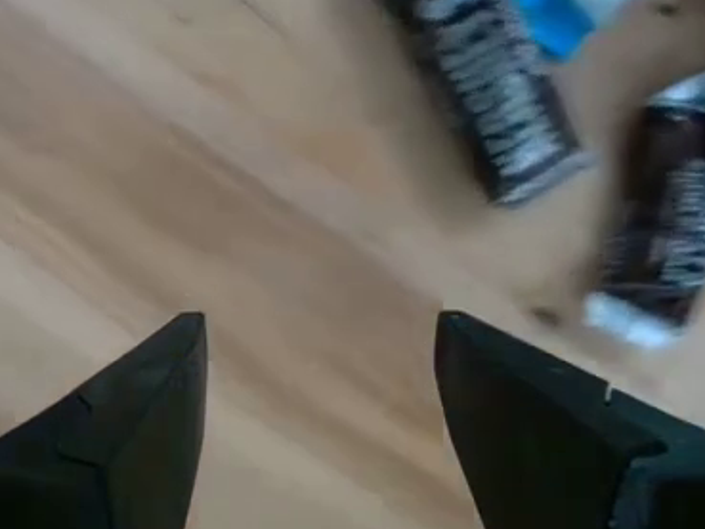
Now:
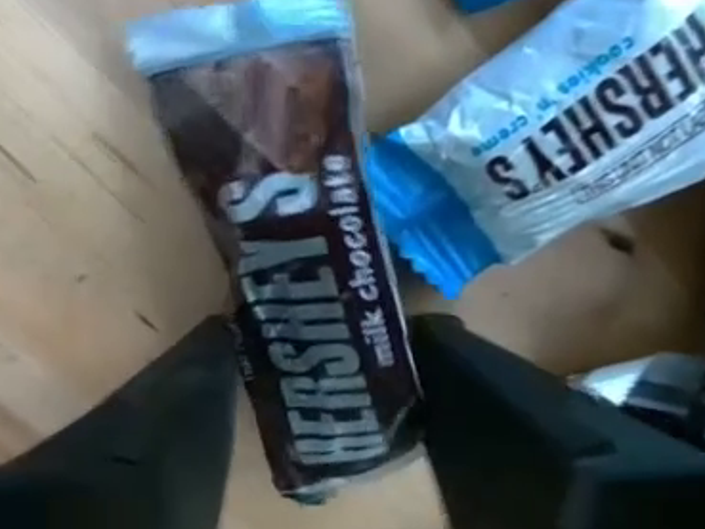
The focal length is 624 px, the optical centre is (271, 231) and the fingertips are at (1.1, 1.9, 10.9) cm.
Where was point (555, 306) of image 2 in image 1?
[632, 60]
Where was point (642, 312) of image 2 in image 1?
[691, 50]
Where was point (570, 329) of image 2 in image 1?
[647, 70]
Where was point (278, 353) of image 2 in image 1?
[470, 101]
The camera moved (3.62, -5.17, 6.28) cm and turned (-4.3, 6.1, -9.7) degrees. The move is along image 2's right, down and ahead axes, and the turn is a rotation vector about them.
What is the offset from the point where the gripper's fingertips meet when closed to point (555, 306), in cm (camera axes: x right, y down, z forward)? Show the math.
Match in image 1: (632, 60)
Lens distortion: small
With the camera's turn undone = (632, 60) rotated by (4.3, -6.1, 9.7) degrees = (580, 76)
Disparity in y = 76 - 306 = -230 px
Pixels from centre = 76 - 231 = -155 px
Depth = (focal length × move down - pixels from centre × move ahead) / disparity = (624 × (-5.17) - (-155) × 6.28) / (-230) = (-3226.08 - (-973.4)) / (-230) = -2252.68 / (-230) = 9.8 cm
Right of the camera = (x - centre x) × depth / focal length = (555 - 271) × 9.8 / 624 = 4.5 cm
Down from the camera = (y - centre y) × depth / focal length = (306 - 231) × 9.8 / 624 = 1.2 cm
Offset = (right, down, depth) - fingertips = (4.5, 1.2, 9.8) - (1.1, 1.9, 10.9) = (3.4, -0.7, -1.1) cm
Between the fingers? maybe
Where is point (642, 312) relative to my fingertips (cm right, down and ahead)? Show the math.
Match in image 1: (691, 50)
Lens distortion: small
With the camera's turn undone = (691, 50) rotated by (4.3, -6.1, 9.7) degrees = (634, 77)
Disparity in y = 77 - 312 = -235 px
Pixels from centre = 77 - 231 = -154 px
Depth = (focal length × move down - pixels from centre × move ahead) / disparity = (624 × (-5.17) - (-154) × 6.28) / (-235) = (-3226.08 - (-967.12)) / (-235) = -2258.96 / (-235) = 9.6 cm
Right of the camera = (x - centre x) × depth / focal length = (642 - 271) × 9.6 / 624 = 5.7 cm
Down from the camera = (y - centre y) × depth / focal length = (312 - 231) × 9.6 / 624 = 1.2 cm
Offset = (right, down, depth) - fingertips = (5.7, 1.2, 9.6) - (1.1, 1.9, 10.9) = (4.6, -0.7, -1.3) cm
Between the fingers? maybe
